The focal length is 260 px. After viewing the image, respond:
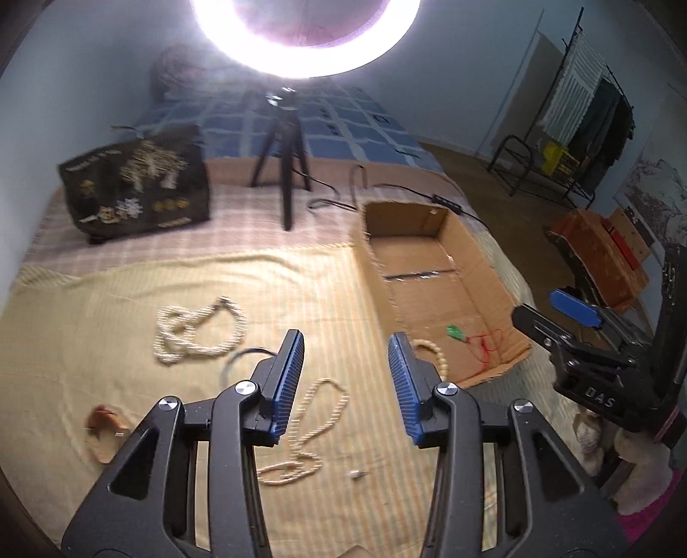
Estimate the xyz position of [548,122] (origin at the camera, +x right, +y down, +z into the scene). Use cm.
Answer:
(143.0, -103.9, 121.1)

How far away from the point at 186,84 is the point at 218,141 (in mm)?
522

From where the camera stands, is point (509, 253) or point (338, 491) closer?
point (338, 491)

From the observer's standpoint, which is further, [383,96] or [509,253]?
[383,96]

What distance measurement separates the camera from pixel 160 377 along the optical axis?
0.211 m

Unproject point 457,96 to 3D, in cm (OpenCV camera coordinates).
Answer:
(80.9, -124.6, 146.3)

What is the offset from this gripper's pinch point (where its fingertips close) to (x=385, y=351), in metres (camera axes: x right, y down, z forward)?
(0.048, 0.058, 0.161)

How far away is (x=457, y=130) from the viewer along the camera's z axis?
5.590 ft

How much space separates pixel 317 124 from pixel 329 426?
30.82 inches

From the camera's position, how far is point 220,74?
721mm

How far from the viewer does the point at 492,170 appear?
1.784m

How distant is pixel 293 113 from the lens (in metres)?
0.308

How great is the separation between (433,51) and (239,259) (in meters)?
1.772

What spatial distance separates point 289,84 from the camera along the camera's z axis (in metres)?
0.278

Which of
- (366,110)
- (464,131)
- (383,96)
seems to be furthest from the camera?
(464,131)

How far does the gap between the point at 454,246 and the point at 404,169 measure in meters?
0.291

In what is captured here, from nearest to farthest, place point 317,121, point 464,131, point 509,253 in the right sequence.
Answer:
point 317,121 < point 509,253 < point 464,131

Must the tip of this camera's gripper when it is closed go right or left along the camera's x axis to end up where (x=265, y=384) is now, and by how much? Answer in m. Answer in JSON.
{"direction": "left", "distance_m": 0.025}

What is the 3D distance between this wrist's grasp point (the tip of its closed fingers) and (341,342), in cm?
16.3

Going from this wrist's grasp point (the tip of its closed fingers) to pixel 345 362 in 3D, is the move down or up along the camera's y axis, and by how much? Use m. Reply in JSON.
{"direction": "down", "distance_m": 0.063}

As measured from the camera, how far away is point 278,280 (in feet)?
1.049

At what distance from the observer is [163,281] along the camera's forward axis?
0.277 m

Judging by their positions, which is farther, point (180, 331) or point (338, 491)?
point (180, 331)

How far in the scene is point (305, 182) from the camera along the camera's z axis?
449mm

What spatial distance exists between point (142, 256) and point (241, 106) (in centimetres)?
70.3

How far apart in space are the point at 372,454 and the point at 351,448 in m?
0.023

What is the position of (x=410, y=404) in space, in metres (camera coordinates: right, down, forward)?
(0.022, 0.044, 0.078)
